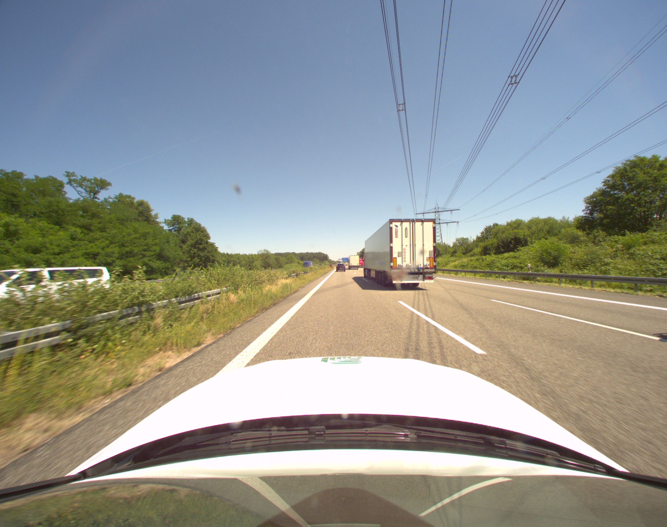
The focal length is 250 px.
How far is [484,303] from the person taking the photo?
935 centimetres

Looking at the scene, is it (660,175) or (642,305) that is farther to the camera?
(660,175)

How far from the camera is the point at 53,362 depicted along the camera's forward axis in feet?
10.1

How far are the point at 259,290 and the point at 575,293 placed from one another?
47.4 feet

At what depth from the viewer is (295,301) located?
10.5 m

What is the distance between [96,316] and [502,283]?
68.8 ft

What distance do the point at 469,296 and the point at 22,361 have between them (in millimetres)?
12823

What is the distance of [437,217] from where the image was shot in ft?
42.7

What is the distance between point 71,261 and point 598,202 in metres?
72.9

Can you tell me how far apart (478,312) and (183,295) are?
8410 mm

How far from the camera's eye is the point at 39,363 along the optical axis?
2.89 metres

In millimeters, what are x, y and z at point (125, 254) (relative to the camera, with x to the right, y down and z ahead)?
(-30422, -1023, 35633)

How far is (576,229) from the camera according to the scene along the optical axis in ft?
144

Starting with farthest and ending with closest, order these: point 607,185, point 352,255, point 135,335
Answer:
point 352,255, point 607,185, point 135,335

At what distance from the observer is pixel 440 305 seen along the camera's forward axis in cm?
904

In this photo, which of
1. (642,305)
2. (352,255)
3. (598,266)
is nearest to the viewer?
(642,305)

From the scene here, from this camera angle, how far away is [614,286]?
46.4ft

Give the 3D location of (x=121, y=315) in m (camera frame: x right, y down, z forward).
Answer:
(-3.95, 0.96, 4.55)

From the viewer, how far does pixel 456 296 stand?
1146 centimetres

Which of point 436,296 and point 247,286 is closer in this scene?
point 247,286

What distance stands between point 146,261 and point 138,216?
3657 cm

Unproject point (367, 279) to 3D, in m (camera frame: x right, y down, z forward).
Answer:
(2.99, 1.74, 25.09)
